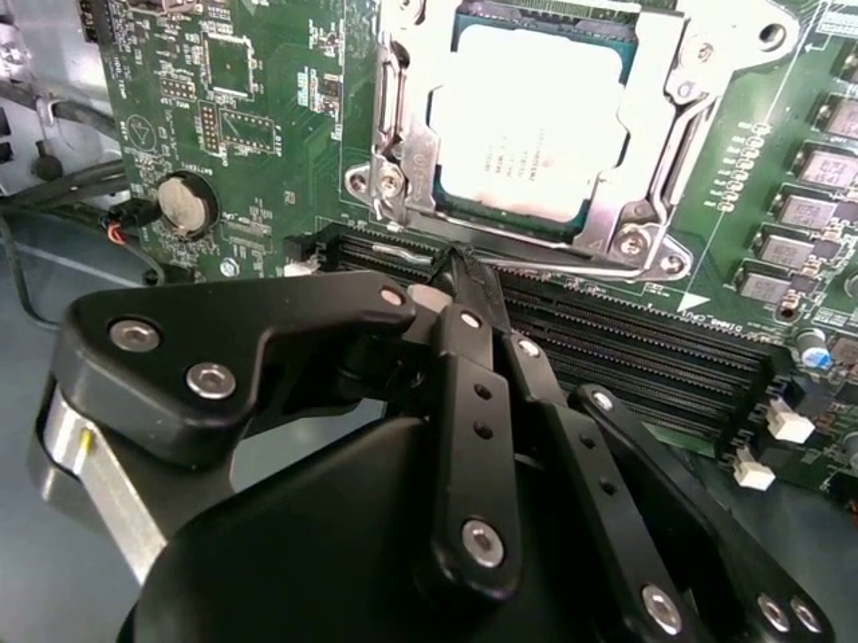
Quick one: is the cpu at [538, 127] under 3.2 in wide?
a. Yes
b. No
Answer: a.
Can you estimate how far the cpu at [538, 127] is from the coin cell battery at [184, 204]?
a. 11 in
b. 5 in
c. 2 in
Answer: b.
Is the coin cell battery at [184, 204] nearer the camera than the cpu at [538, 127], or is it the reverse?
a. the cpu
b. the coin cell battery
Answer: a.
